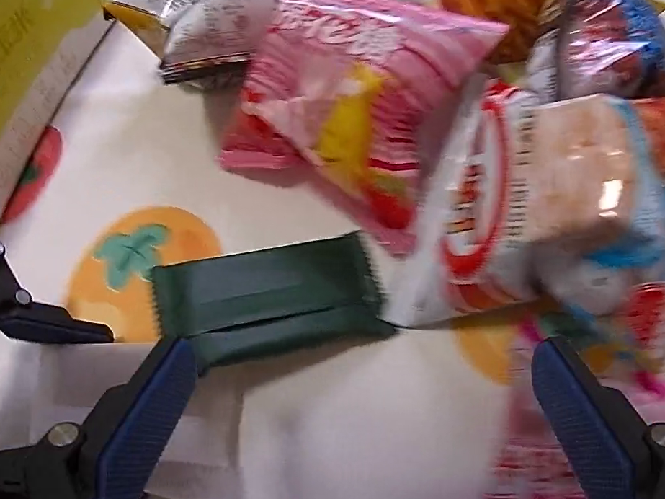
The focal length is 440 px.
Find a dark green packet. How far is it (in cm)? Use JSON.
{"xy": [269, 302], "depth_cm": 16.5}
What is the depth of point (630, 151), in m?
0.11
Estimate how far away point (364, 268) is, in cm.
18.2
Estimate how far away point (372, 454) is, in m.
0.15
